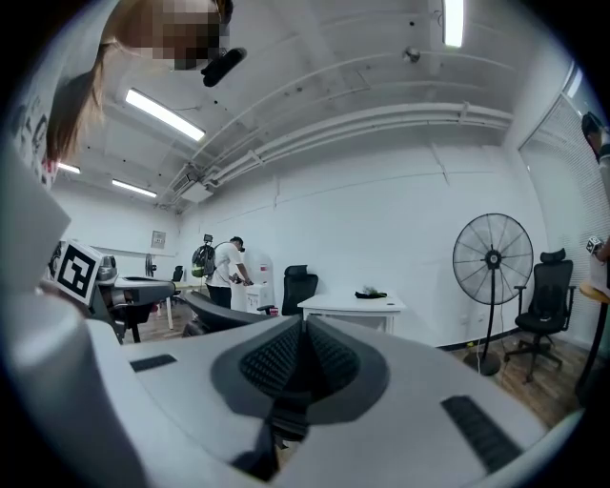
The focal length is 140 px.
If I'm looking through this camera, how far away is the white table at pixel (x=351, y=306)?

1.12 meters

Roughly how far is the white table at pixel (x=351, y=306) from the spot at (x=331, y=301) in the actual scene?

0.26 meters

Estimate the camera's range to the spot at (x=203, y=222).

3.26 meters

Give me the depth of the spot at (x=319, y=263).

1.83 meters

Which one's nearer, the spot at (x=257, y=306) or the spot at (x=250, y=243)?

the spot at (x=257, y=306)

